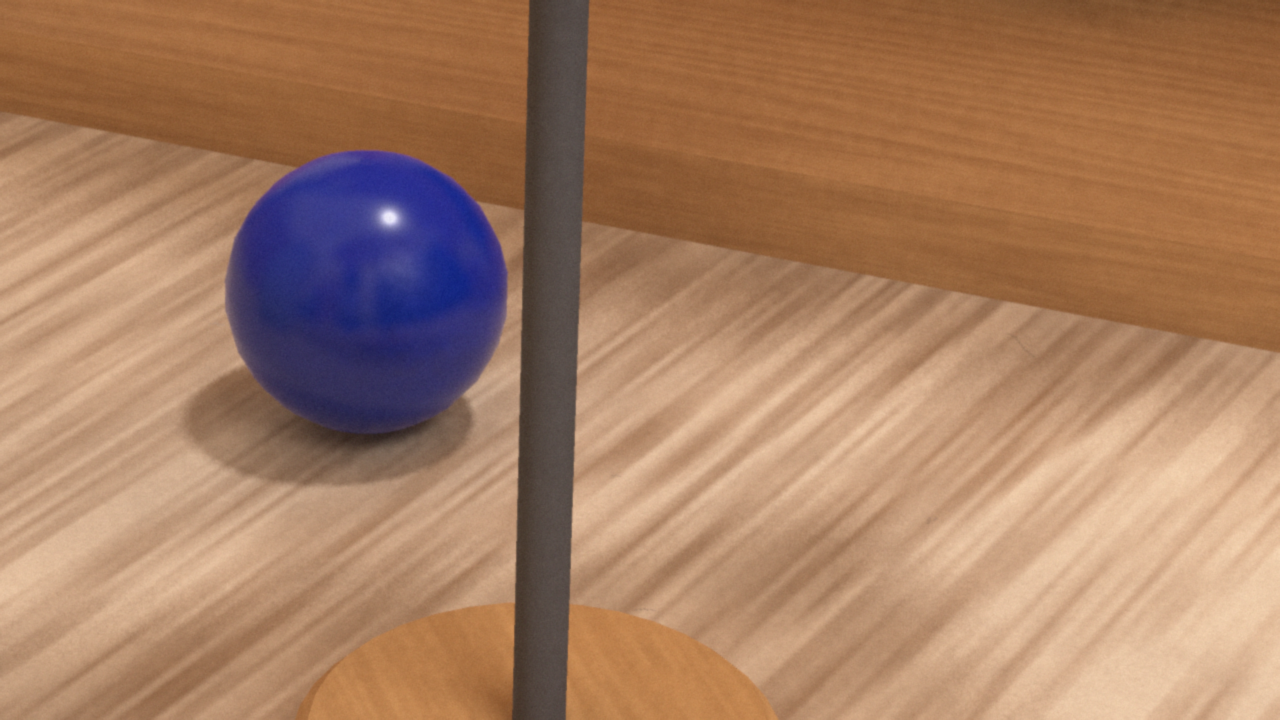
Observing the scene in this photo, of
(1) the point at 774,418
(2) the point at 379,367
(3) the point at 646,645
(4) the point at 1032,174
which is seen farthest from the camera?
(4) the point at 1032,174

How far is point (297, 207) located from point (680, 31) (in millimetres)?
135

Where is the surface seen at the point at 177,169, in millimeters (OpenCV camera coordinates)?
(-77, -32, 550)

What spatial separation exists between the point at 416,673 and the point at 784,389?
104 millimetres

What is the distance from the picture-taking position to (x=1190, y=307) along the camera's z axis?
508 mm

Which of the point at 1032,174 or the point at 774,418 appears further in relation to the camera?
the point at 1032,174

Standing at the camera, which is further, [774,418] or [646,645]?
[774,418]

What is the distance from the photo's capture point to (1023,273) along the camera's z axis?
515 mm

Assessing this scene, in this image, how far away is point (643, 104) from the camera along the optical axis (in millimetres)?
543

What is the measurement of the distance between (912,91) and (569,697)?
0.18m

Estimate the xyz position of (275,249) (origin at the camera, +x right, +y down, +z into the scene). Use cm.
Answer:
(-5.0, -1.5, 45.2)

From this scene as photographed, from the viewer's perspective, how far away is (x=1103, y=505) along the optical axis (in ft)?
1.52

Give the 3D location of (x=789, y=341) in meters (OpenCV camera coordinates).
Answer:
(0.023, -0.003, 0.503)

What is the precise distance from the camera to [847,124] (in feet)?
1.77

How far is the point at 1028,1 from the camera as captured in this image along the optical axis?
0.59m

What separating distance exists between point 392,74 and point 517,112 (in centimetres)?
2.5

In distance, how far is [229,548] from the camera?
443 mm

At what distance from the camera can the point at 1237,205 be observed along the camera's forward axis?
0.52m

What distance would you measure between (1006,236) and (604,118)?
2.74 inches

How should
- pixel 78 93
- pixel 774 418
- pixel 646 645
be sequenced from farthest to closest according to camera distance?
pixel 78 93 → pixel 774 418 → pixel 646 645

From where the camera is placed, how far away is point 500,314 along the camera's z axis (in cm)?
46.3

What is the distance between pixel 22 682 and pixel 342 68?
0.17 metres
